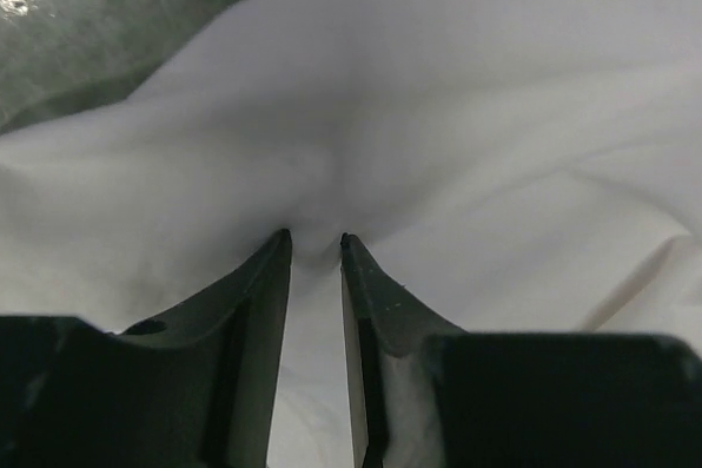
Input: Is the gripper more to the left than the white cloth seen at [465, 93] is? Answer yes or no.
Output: yes
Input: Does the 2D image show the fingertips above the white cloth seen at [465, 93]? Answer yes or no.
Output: no
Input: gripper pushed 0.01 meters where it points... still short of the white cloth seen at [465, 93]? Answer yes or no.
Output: yes
